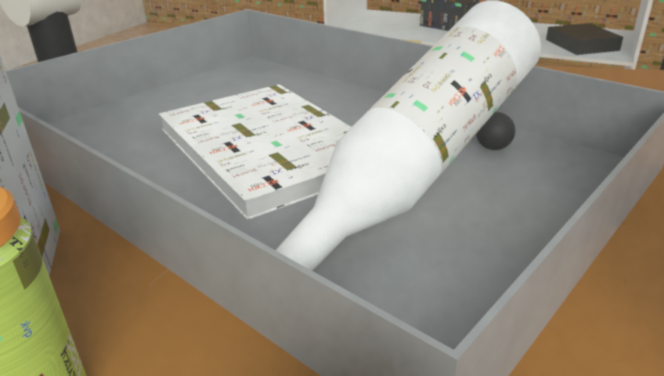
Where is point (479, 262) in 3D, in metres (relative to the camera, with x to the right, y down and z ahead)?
(0.111, 0.056, 0.415)

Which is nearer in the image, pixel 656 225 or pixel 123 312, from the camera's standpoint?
pixel 123 312

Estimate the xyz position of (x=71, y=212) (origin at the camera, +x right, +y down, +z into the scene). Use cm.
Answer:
(-23.6, 2.2, 49.8)

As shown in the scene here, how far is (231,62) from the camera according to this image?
85.0 cm

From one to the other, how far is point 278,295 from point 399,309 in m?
0.093

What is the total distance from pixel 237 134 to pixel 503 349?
36.8 centimetres

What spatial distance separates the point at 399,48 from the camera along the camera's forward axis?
68.0 centimetres

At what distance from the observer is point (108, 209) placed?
0.459 meters

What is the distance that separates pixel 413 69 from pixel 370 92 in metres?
0.286

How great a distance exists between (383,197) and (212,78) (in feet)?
1.575

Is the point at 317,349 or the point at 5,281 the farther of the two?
the point at 317,349

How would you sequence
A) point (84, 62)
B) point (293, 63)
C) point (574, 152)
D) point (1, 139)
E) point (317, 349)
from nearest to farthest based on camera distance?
1. point (317, 349)
2. point (1, 139)
3. point (574, 152)
4. point (84, 62)
5. point (293, 63)

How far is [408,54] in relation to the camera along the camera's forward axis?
0.676 m

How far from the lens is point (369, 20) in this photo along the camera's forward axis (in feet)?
4.931

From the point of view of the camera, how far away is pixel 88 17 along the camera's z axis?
368.4 cm

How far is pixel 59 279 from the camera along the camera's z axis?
1.369 ft

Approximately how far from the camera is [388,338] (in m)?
0.271
